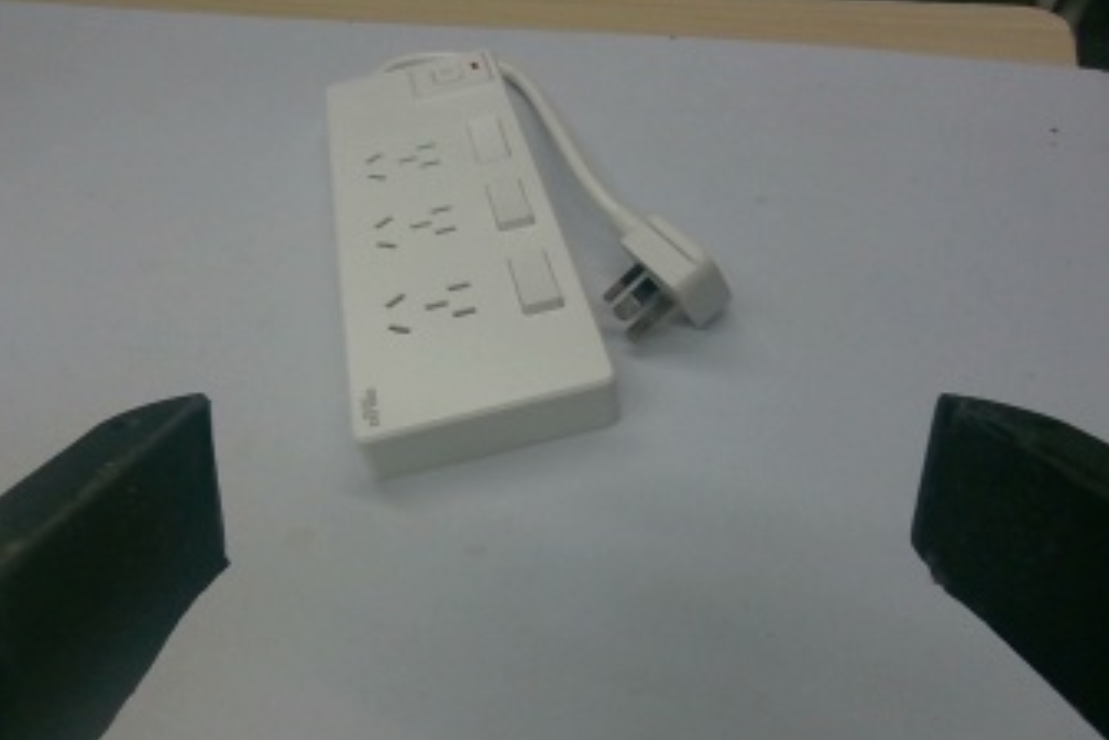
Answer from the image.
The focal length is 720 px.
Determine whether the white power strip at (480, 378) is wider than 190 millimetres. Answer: no
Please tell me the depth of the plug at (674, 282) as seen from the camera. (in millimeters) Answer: 236
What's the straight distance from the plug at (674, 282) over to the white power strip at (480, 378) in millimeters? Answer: 72
